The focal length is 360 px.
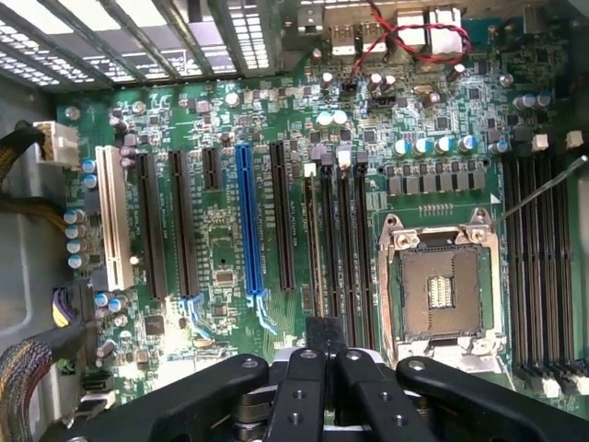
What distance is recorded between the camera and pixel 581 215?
0.226m

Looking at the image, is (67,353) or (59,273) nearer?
(67,353)

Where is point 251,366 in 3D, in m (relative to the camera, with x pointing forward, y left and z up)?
(0.101, 0.012, -0.039)

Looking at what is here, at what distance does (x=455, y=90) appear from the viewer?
22.3 centimetres

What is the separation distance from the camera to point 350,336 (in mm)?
223

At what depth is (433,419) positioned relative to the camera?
3.82 inches

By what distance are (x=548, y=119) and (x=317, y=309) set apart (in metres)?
0.187

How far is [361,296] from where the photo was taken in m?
0.226

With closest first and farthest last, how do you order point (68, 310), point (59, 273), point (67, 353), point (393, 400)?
point (393, 400) < point (67, 353) < point (68, 310) < point (59, 273)

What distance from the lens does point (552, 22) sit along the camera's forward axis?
218 millimetres

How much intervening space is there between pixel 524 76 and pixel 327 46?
124mm

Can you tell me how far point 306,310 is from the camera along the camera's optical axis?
0.747ft

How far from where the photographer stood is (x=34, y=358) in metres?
0.155

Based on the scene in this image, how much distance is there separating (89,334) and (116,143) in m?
0.118

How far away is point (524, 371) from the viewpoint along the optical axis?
8.73 inches

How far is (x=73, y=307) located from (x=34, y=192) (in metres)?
0.071

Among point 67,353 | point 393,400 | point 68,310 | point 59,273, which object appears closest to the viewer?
point 393,400

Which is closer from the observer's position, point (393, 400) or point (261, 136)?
point (393, 400)

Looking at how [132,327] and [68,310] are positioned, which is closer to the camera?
[68,310]

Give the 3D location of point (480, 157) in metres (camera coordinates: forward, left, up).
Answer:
(0.224, -0.117, 0.043)

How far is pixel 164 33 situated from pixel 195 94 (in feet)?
0.176

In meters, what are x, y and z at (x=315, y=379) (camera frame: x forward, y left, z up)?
(0.094, -0.006, -0.040)

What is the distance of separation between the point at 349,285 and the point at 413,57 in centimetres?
14.2
